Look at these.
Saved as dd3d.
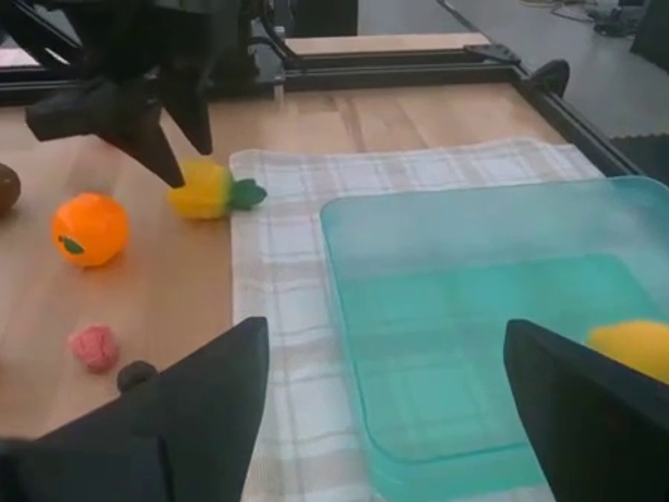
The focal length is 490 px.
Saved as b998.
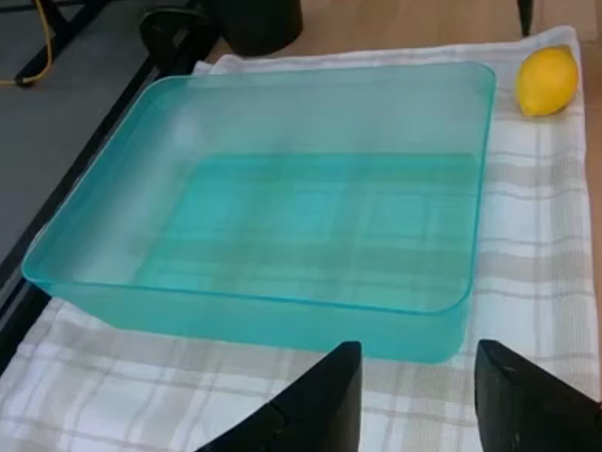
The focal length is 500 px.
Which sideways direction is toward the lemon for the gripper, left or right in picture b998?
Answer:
right
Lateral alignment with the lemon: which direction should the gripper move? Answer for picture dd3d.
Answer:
right
